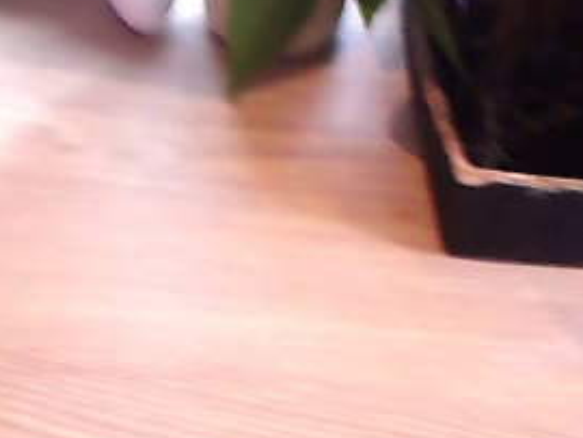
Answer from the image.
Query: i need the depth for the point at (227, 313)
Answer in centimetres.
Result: Looking through the camera, the point at (227, 313) is about 32.3 cm away.
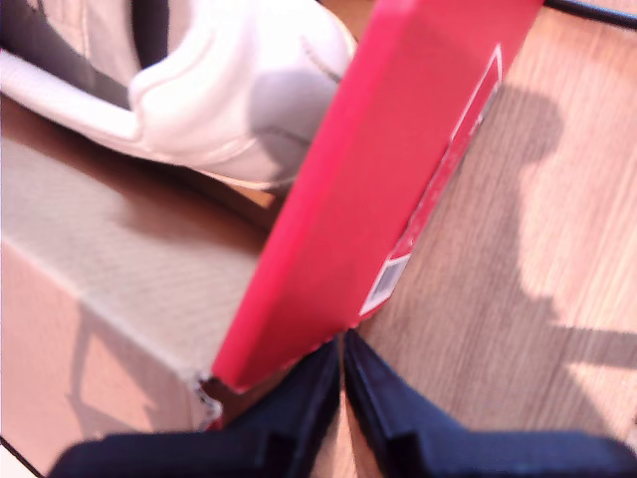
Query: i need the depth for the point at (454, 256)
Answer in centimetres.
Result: Looking through the camera, the point at (454, 256) is about 17.7 cm away.
